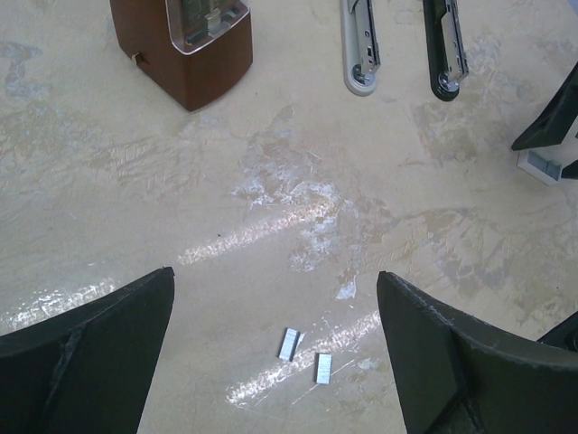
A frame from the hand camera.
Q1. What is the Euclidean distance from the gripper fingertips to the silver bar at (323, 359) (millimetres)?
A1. About 195 mm straight-line.

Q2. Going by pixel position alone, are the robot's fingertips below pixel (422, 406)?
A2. No.

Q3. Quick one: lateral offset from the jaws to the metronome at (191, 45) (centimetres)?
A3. Estimate: 7.2 cm to the left.

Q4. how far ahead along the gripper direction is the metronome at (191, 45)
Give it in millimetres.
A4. 209 mm or so.

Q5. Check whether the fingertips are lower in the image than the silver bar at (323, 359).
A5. No.

